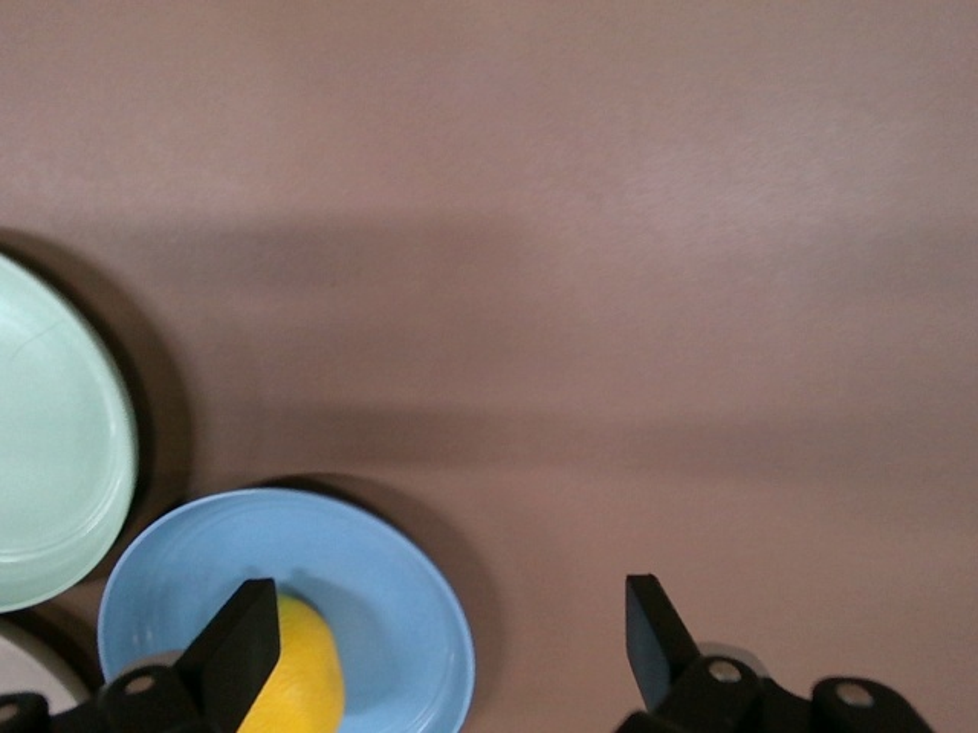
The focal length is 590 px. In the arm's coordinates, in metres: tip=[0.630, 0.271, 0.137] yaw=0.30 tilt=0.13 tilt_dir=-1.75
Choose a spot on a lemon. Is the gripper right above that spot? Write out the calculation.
Lemon: pixel (298, 678)
Spot straight below the gripper: (484, 422)
Offset right in the image ≈ -0.087 m
Offset up in the image ≈ -0.110 m
Image right, in the arm's axes = (cos(yaw), sin(yaw)) = (cos(0.30), sin(0.30)) = (0.955, 0.296)
Image up, in the arm's axes = (-sin(yaw), cos(yaw)) = (-0.296, 0.955)
Move = offset right · image right + offset up · image up = -0.087 · (0.955, 0.296) + (-0.110) · (-0.296, 0.955) = (-0.051, -0.131) m
Target = tip + move = (0.630, 0.271) + (-0.051, -0.131) = (0.579, 0.140) m
Distance to move = √((-0.051)² + (-0.131)²) = 0.141 m
Lined up (within 0.02 m)? 0.141 ≥ 0.02, so no
